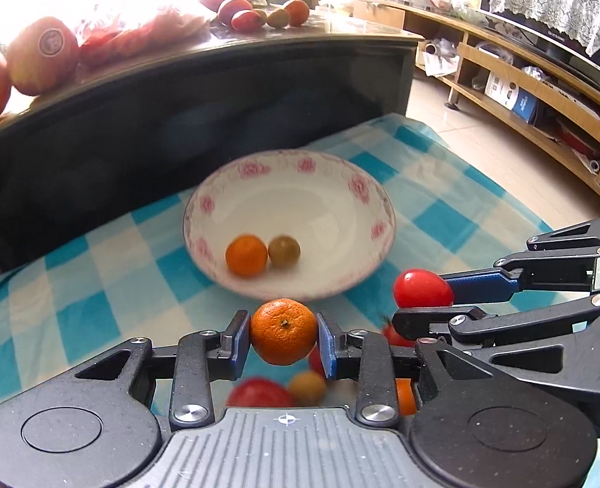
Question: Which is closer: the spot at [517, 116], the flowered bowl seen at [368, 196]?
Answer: flowered bowl seen at [368, 196]

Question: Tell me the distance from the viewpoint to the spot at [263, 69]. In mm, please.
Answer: 295

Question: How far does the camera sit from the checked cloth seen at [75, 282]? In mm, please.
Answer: 247

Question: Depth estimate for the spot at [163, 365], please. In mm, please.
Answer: 91

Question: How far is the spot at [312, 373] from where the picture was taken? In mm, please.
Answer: 194

